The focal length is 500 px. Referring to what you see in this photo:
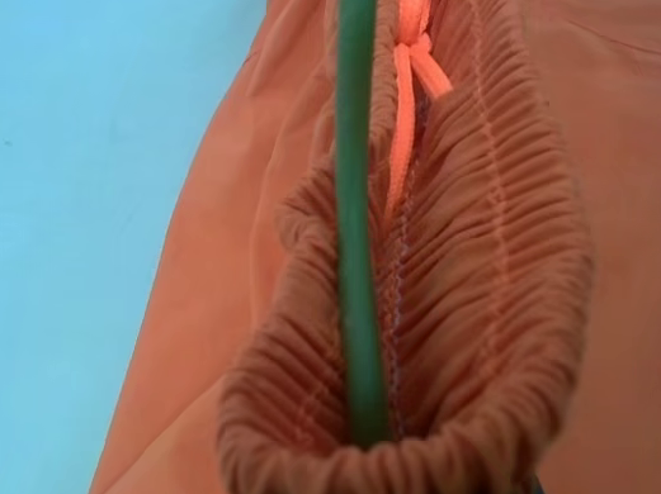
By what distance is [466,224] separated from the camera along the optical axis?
0.318 ft

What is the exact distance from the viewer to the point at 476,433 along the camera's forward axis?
6.6 cm

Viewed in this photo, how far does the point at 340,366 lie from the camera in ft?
0.277

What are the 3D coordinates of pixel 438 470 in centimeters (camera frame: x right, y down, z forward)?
(1.4, 2.8, 6.3)

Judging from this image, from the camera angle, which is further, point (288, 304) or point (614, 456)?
point (614, 456)

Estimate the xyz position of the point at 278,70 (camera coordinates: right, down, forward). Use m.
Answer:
(-0.020, -0.069, 0.195)

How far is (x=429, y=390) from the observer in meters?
0.085

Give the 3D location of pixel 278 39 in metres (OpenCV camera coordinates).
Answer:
(-0.020, -0.081, 0.195)

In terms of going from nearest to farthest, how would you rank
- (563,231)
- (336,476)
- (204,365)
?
(336,476) → (563,231) → (204,365)

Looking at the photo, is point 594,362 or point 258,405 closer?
point 258,405

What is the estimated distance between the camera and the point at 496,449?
0.215 ft

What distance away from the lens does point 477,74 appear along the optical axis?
0.368ft

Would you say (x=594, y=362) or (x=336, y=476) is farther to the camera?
(x=594, y=362)

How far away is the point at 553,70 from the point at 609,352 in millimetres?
102

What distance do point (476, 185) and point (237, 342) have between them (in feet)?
0.281

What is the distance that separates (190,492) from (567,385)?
9.4cm

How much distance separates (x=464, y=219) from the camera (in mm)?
98

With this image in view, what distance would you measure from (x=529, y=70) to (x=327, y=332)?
70 millimetres

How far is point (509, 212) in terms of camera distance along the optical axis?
0.095 m

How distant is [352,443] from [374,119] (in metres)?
0.063

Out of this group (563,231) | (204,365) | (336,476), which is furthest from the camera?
(204,365)

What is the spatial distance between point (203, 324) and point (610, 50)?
180 mm

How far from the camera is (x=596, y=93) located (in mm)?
184
